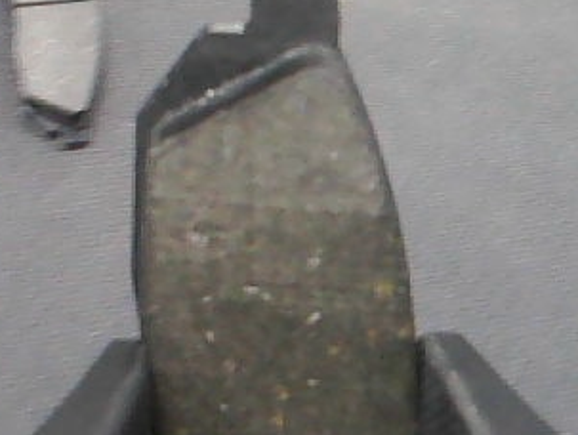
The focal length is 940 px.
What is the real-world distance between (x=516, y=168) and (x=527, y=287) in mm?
55

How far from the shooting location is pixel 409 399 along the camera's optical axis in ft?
0.39

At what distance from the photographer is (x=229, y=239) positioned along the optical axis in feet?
0.38

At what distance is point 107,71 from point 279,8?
26.4cm

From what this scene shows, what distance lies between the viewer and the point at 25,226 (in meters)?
0.34

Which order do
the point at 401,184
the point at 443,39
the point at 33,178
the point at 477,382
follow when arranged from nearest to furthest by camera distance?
the point at 477,382, the point at 33,178, the point at 401,184, the point at 443,39

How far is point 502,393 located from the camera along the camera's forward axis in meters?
0.10

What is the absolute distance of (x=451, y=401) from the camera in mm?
101

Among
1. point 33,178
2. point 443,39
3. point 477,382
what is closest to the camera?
point 477,382

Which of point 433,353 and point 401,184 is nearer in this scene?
point 433,353

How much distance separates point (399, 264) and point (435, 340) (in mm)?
10

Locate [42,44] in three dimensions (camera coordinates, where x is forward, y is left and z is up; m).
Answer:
(0.362, 0.095, 0.067)

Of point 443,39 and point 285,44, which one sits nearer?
point 285,44

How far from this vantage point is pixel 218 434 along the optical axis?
0.12 m

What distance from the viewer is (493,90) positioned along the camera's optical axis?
422 millimetres

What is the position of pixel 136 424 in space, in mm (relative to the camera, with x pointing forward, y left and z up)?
(102, 16, -22)

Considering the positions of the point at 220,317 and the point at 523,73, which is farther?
the point at 523,73

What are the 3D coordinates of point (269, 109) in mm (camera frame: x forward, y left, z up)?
(116, 2, 13)

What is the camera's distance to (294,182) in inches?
4.57

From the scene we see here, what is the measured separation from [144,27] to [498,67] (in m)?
0.16

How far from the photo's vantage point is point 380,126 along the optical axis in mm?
398

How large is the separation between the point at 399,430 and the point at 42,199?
0.25 m

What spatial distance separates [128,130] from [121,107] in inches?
0.45
